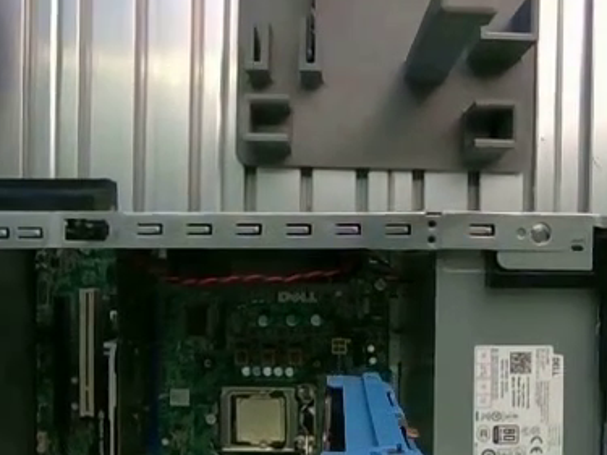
Question: Compare the depth of the spot at pixel (598, 331) and the motherboard at (237, 357). Which is farther? Answer in a sentence.
Answer: Of the two, the spot at pixel (598, 331) and the motherboard at (237, 357), the farther is the motherboard at (237, 357).

Question: Could you estimate how far the spot at pixel (41, 363) is from the camera? Answer in a sentence.
Answer: The camera is separated from the spot at pixel (41, 363) by 44.1 centimetres.

Question: What depth would a depth sensor at the camera report for the spot at pixel (274, 20)? Answer in a sentence.
Answer: The distance from the camera to the spot at pixel (274, 20) comes out to 45.6 centimetres.

